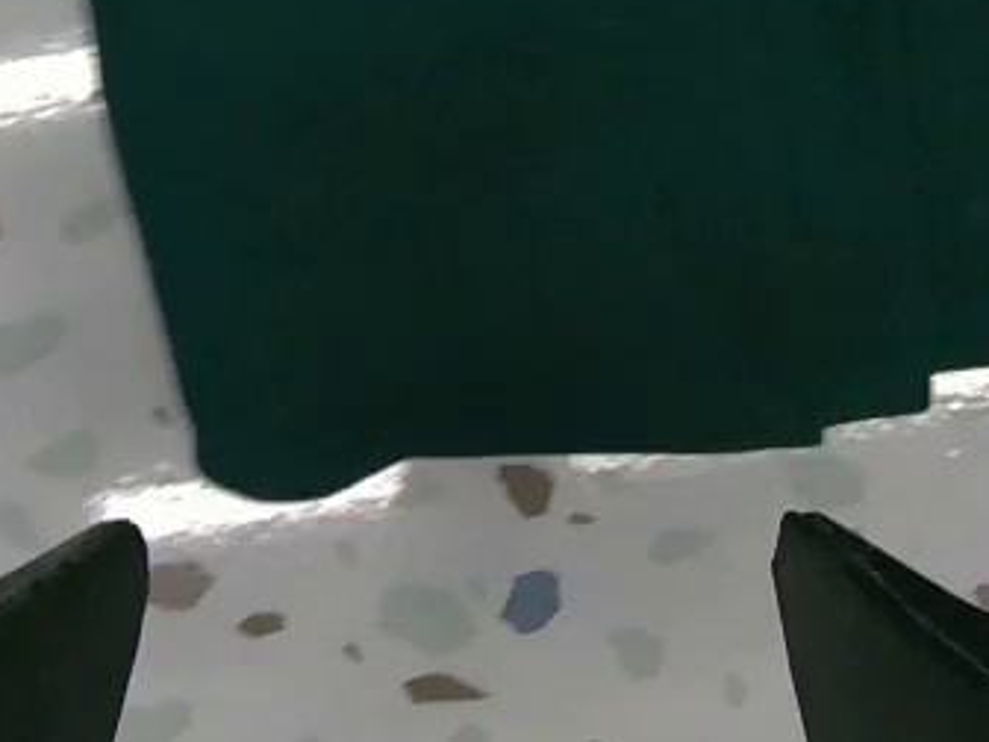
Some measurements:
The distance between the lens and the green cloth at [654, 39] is 196 mm.
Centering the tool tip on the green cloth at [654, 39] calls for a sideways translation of 31 mm to the right.
